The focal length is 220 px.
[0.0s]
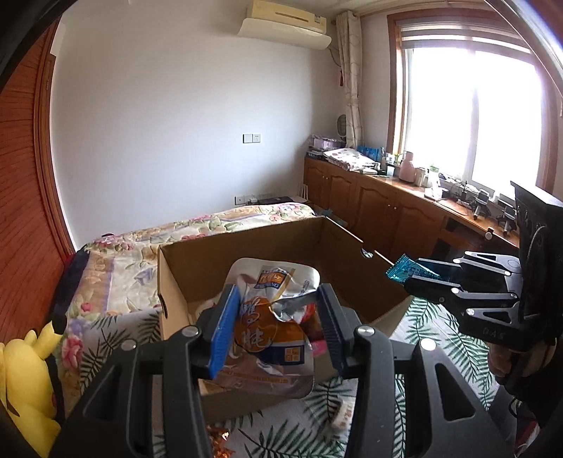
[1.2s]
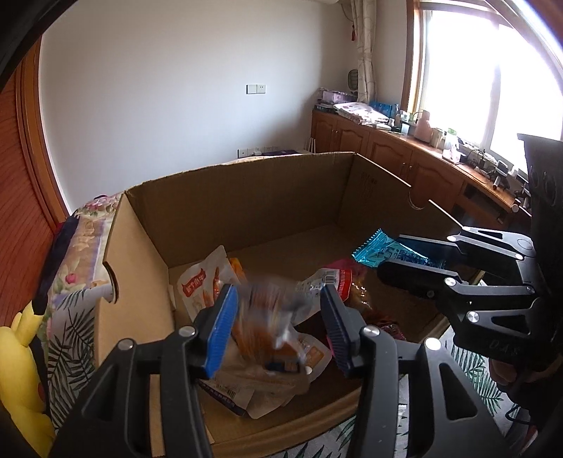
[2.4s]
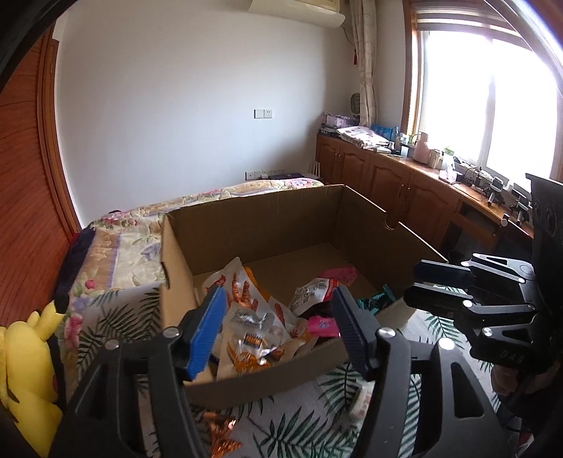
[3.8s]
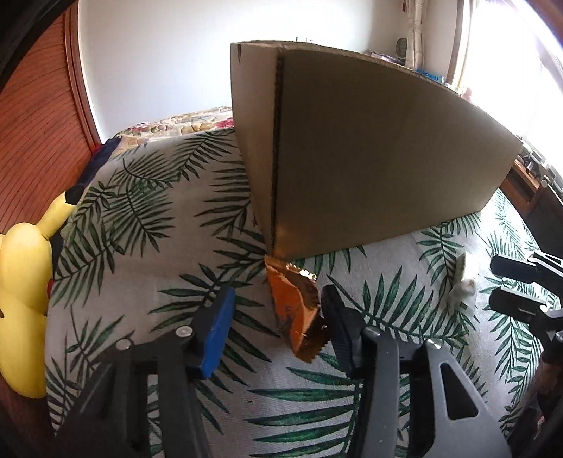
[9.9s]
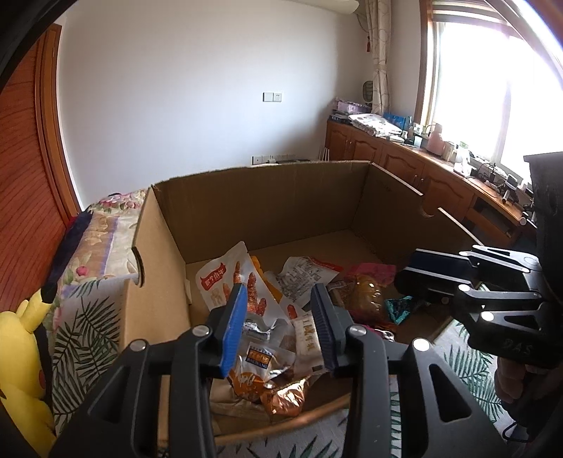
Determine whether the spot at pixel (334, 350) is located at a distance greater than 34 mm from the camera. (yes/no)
yes
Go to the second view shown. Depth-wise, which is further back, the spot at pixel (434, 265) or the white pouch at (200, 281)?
the white pouch at (200, 281)
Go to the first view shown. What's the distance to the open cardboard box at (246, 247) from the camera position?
about 361 mm
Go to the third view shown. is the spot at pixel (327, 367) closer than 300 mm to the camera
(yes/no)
yes
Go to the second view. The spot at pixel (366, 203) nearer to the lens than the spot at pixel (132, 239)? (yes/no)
no
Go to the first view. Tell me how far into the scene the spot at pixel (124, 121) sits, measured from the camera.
about 1253 mm
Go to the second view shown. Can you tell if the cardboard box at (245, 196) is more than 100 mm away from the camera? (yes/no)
yes
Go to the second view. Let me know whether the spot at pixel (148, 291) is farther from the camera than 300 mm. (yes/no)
no
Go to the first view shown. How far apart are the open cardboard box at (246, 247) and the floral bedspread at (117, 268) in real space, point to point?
about 784 mm
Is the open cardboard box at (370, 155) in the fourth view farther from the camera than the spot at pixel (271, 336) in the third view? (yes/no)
no
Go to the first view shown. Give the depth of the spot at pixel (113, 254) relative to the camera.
about 825 mm
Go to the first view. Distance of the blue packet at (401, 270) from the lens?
about 179 mm
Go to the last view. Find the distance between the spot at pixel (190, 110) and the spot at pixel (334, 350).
about 1874 mm
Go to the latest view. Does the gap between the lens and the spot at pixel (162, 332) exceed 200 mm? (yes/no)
no
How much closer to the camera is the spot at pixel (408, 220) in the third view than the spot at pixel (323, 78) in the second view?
373 mm
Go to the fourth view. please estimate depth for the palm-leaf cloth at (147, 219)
about 161 mm
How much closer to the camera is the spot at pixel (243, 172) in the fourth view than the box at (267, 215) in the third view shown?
136 mm
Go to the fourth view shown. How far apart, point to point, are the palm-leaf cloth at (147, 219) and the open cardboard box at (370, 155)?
about 172 mm
